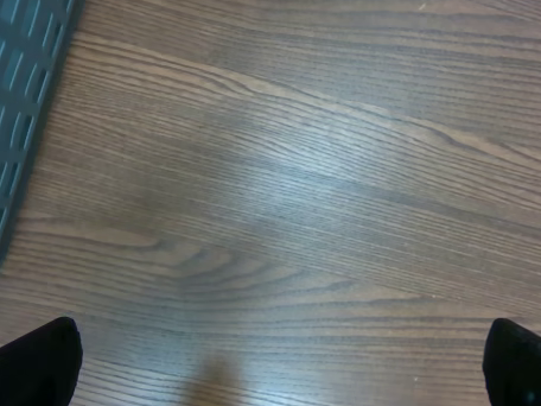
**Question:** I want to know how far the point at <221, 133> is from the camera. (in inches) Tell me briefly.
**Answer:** Somewhere near 13.6 inches.

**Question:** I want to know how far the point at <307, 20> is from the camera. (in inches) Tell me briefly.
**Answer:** Somewhere near 13.7 inches.

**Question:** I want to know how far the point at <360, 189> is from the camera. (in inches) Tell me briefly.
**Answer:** Somewhere near 14.0 inches.

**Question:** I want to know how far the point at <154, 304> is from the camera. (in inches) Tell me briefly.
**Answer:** Somewhere near 13.7 inches.

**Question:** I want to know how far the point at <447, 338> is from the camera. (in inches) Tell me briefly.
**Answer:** Somewhere near 14.6 inches.

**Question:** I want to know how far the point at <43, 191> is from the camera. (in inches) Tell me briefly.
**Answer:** Somewhere near 13.2 inches.

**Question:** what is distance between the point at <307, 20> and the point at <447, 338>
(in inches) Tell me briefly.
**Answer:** About 12.9 inches, straight-line.

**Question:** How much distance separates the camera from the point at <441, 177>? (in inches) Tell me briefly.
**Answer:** Around 14.3 inches.

